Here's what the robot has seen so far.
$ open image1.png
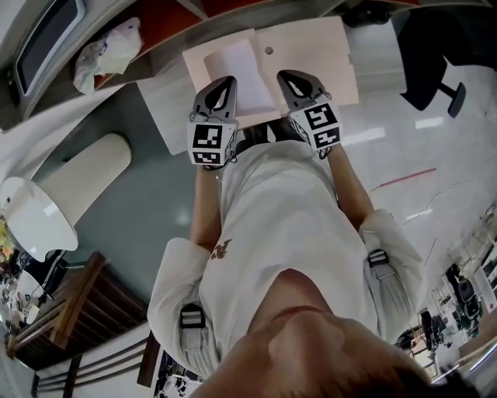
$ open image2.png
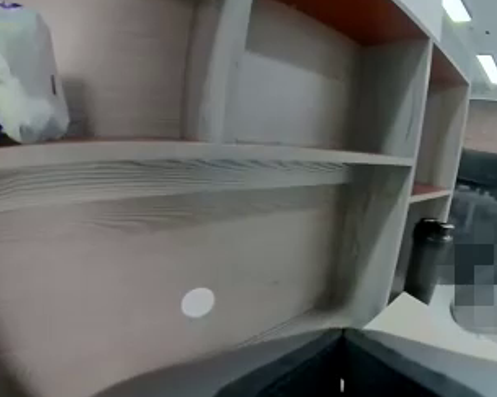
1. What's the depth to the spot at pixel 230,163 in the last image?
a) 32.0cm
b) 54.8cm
a) 32.0cm
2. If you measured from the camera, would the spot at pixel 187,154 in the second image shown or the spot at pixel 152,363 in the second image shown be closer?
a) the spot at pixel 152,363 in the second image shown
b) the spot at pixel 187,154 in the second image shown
b) the spot at pixel 187,154 in the second image shown
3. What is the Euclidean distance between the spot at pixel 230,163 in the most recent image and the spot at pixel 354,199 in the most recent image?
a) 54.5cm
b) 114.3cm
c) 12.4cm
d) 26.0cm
d) 26.0cm
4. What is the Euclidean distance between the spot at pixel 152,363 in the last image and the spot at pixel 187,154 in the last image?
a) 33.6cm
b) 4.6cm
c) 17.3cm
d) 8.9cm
a) 33.6cm
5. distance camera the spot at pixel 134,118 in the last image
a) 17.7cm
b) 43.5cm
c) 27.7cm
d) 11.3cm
c) 27.7cm
